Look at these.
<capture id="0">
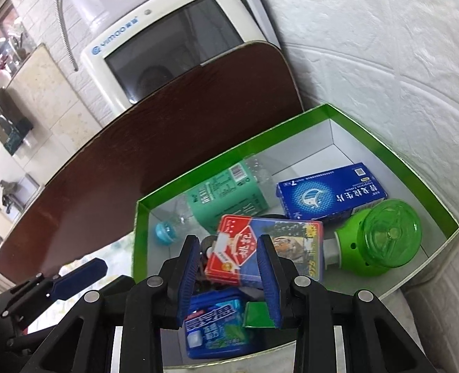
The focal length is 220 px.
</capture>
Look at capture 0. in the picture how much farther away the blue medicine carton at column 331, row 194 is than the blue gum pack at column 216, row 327 0.057 meters.
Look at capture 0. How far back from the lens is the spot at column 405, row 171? 0.137 meters.
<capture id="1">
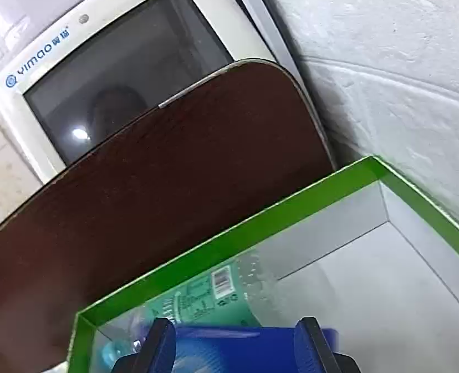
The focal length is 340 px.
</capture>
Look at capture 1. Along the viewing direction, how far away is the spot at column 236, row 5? 0.249 meters.
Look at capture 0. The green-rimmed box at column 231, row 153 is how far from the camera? 0.249 meters.
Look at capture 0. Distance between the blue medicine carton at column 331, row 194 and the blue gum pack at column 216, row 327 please 0.156 meters.
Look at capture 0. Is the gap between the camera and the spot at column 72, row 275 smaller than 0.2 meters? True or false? True.
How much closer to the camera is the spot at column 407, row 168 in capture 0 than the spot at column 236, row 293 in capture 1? 0.075 meters.
